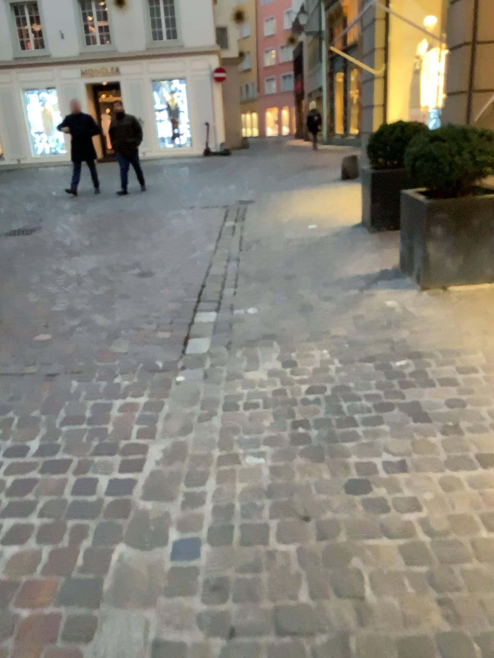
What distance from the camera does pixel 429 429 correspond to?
2148mm

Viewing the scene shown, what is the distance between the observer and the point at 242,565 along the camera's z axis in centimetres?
158

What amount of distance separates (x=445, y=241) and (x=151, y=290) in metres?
2.15

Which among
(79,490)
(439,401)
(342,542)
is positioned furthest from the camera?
(439,401)

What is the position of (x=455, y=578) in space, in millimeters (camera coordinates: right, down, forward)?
(572, 701, 1479)

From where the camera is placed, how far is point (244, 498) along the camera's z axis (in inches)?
73.0

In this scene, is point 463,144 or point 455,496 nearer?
point 455,496

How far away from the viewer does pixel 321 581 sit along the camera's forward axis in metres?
1.51

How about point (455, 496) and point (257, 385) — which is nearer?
point (455, 496)

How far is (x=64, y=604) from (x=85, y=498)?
0.45 metres

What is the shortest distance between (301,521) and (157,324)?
2027mm

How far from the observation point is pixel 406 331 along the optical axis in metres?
3.09

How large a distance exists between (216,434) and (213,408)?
22 centimetres

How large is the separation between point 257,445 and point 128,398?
753 mm

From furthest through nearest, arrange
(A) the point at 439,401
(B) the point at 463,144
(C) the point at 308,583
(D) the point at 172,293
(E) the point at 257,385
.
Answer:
(D) the point at 172,293
(B) the point at 463,144
(E) the point at 257,385
(A) the point at 439,401
(C) the point at 308,583

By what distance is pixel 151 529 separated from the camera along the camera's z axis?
1.75 meters

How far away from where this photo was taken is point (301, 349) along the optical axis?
2.98m

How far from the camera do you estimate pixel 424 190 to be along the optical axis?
12.3ft

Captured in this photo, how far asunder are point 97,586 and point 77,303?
271 centimetres

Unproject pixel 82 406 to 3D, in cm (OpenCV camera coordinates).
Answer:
(-76, 39, 252)

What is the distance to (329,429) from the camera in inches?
87.2

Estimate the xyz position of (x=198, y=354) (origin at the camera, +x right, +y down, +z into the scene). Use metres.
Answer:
(-0.27, 0.19, 3.04)

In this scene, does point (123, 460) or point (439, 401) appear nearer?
point (123, 460)
